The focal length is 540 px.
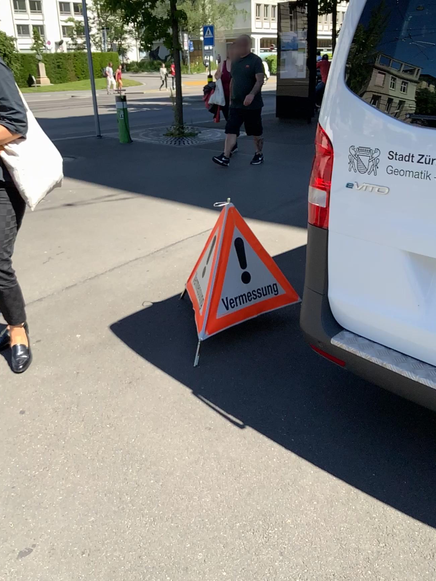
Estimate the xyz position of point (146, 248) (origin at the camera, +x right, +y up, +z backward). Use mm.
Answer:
(-522, 309, -3922)

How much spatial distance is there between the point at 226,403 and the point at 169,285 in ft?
4.16

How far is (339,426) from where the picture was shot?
7.01ft

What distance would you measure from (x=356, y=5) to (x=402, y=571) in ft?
5.52

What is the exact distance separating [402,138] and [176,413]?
135cm

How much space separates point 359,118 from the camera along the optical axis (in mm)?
1697

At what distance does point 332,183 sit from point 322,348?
716 mm

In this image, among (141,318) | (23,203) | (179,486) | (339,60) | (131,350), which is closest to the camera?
(339,60)

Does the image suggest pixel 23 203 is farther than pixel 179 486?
Yes

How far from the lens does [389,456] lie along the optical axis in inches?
77.9

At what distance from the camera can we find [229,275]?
9.20 ft

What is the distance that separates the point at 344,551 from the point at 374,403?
790 mm

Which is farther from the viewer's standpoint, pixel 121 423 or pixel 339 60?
pixel 121 423

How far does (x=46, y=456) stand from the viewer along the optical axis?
1.99 meters

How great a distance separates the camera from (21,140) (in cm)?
222

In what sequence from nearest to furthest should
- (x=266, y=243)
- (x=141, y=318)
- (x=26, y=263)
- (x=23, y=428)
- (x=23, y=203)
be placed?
(x=23, y=428), (x=23, y=203), (x=141, y=318), (x=26, y=263), (x=266, y=243)

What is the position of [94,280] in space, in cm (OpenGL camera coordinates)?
(-81, 6, -348)

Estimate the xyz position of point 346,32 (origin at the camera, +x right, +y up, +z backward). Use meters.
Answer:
(0.40, 0.80, -1.66)

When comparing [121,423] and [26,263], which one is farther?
[26,263]

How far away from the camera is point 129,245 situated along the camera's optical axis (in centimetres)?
397

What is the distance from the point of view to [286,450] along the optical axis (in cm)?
201

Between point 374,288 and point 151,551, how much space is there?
108cm

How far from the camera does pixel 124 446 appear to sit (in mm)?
2036
